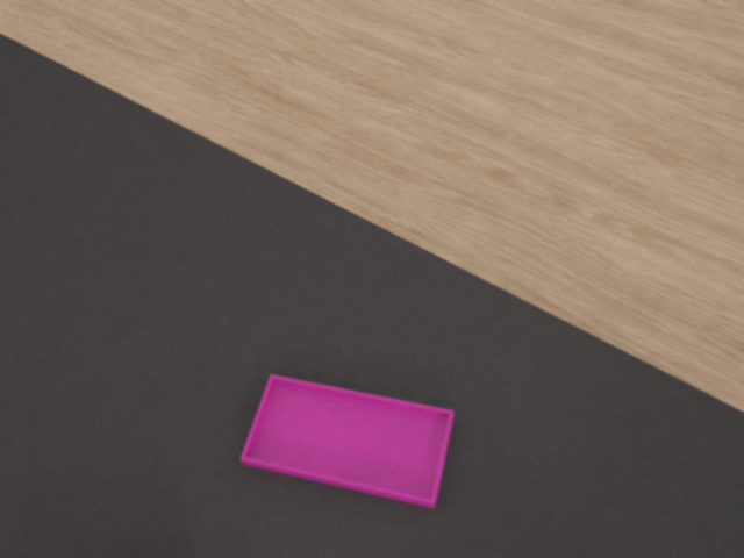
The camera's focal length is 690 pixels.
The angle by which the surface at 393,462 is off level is 0 degrees.
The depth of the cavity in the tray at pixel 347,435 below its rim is 9 mm.
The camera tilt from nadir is 33 degrees.
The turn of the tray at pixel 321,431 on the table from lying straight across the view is 15 degrees.
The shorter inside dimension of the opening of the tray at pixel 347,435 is 74 mm.
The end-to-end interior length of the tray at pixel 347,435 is 162 mm.
